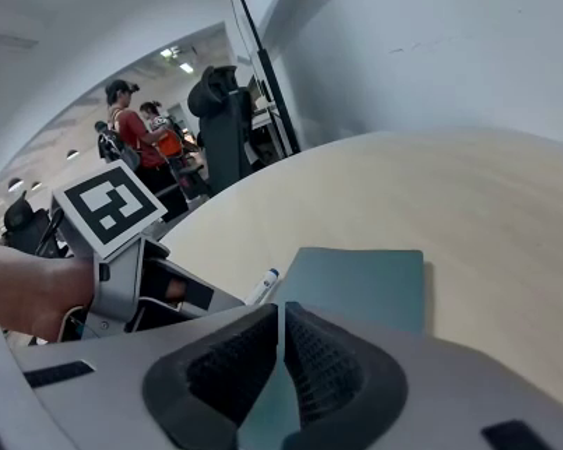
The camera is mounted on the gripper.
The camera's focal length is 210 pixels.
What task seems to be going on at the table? A gripper is being held over the table, apparently to handle the items lying on it.
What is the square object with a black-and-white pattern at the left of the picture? It is a printed fiducial marker tag.
Compare the depth of pixel (123, 228) and the notebook at (358, 284). Which is farther? Use a full sentence. Between pixel (123, 228) and the notebook at (358, 284), the more distant from the lens is the notebook at (358, 284).
Calculate the distance from the notebook at (358, 284) to pixel (123, 228). Use a full sentence. The distance separating the notebook at (358, 284) and pixel (123, 228) is roughly 21.3 cm.
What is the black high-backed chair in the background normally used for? Sitting at a desk
